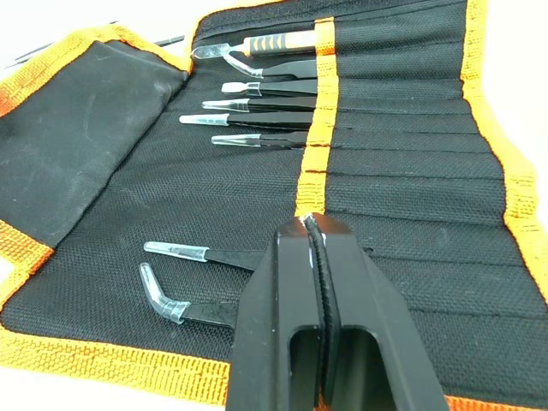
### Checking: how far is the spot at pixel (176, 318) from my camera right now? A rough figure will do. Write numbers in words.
four inches

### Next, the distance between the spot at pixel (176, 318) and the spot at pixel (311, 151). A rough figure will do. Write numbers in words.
three inches

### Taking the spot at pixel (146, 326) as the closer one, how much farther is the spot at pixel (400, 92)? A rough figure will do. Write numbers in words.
two inches

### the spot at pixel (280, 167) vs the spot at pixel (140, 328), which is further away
the spot at pixel (280, 167)

